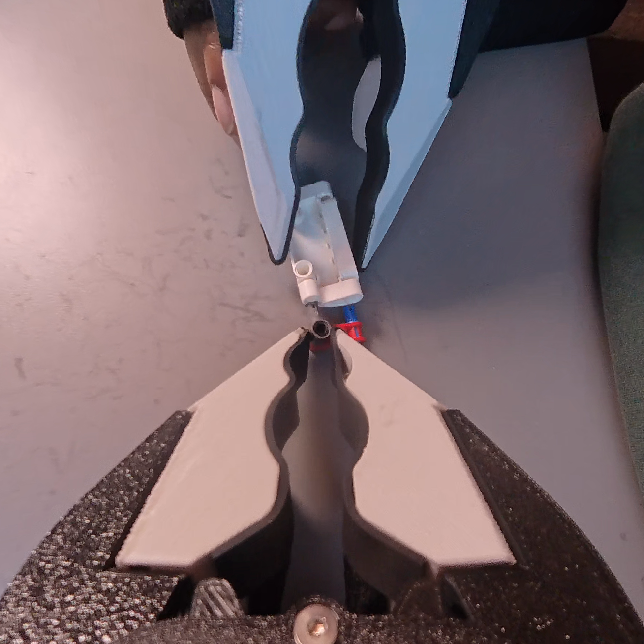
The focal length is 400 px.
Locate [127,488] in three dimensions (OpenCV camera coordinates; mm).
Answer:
(-38, 33, 73)

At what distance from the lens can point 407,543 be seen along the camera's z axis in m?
0.062

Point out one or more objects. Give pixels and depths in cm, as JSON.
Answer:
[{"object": "blue peg", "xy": [349, 315], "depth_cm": 16.2}, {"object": "grey table", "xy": [34, 162], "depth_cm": 17.3}, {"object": "dark pin", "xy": [321, 329], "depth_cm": 14.8}]

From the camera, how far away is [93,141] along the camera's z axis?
7.14 inches

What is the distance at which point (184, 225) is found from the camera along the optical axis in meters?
0.173

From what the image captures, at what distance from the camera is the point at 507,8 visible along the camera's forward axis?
0.239 meters

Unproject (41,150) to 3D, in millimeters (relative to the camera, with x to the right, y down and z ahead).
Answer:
(-114, -66, 175)

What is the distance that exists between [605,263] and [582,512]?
0.115 meters

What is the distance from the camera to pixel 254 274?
0.555 ft

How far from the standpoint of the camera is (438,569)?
5.8 centimetres

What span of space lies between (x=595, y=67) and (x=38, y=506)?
15.17 inches

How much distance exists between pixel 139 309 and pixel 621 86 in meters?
0.335

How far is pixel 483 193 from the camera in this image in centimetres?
20.8

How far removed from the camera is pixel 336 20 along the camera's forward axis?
7.51 inches
